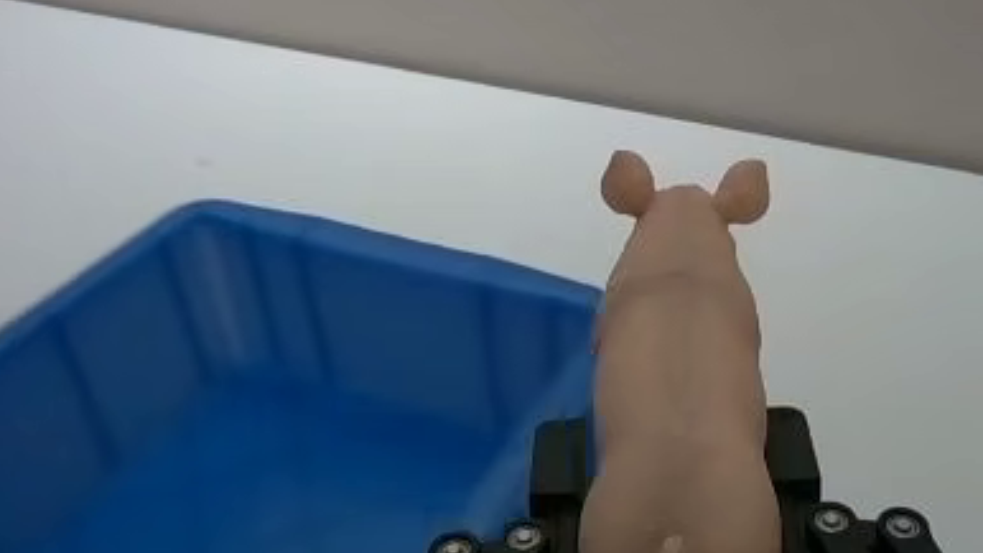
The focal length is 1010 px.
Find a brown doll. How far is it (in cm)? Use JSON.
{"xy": [678, 528], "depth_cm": 14.2}
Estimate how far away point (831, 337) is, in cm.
41.6
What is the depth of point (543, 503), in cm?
15.4
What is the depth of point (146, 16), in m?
0.70
